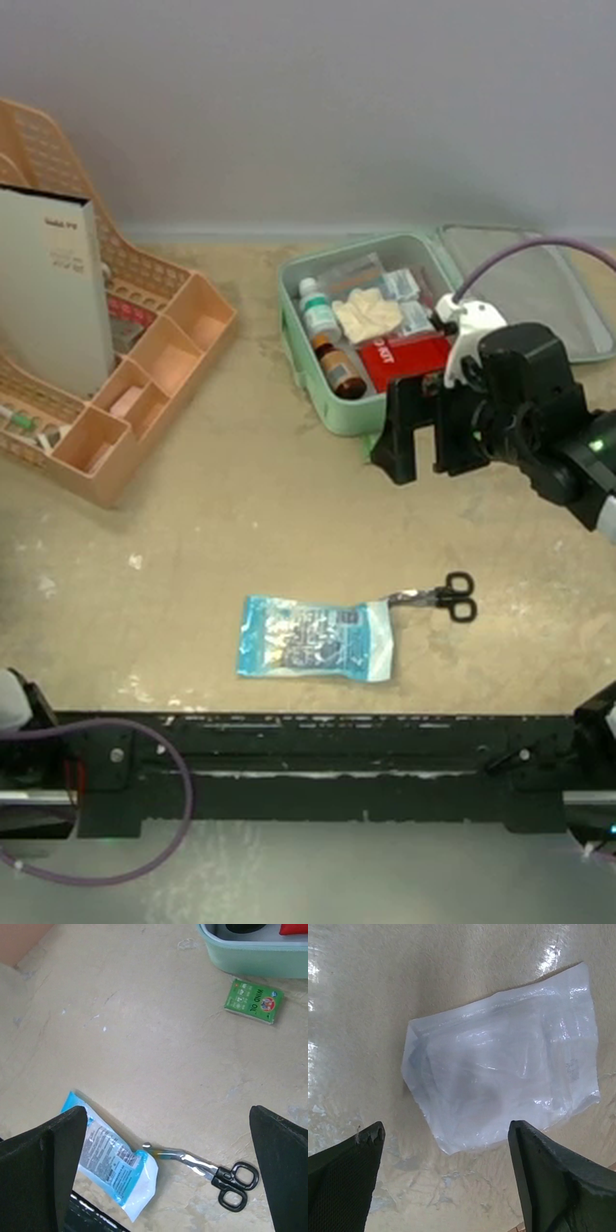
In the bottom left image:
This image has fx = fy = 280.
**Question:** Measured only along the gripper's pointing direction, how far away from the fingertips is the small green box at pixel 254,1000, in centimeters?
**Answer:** 17.7 centimeters

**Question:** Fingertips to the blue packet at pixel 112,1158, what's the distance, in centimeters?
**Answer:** 23.7 centimeters

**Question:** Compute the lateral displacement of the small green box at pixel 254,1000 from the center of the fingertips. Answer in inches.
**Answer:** Right: 3.7 inches

